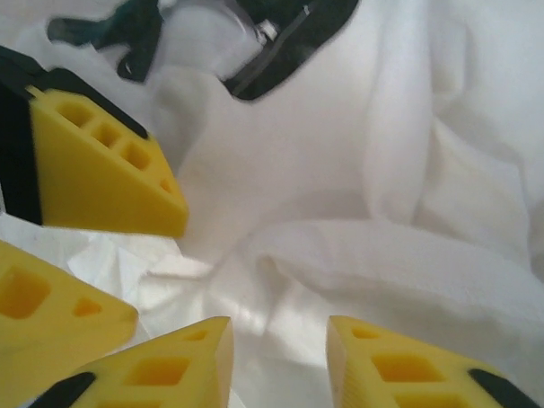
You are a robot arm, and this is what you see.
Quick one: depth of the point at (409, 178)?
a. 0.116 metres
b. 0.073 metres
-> a
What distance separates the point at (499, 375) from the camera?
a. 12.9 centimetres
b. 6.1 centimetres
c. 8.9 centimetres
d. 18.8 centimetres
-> b
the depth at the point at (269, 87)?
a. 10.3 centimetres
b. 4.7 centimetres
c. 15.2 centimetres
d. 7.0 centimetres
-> c
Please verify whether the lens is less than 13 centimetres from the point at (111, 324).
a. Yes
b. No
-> a
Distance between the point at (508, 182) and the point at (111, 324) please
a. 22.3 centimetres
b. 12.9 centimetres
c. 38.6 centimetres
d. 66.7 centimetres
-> b
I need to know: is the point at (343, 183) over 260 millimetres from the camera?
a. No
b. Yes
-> a
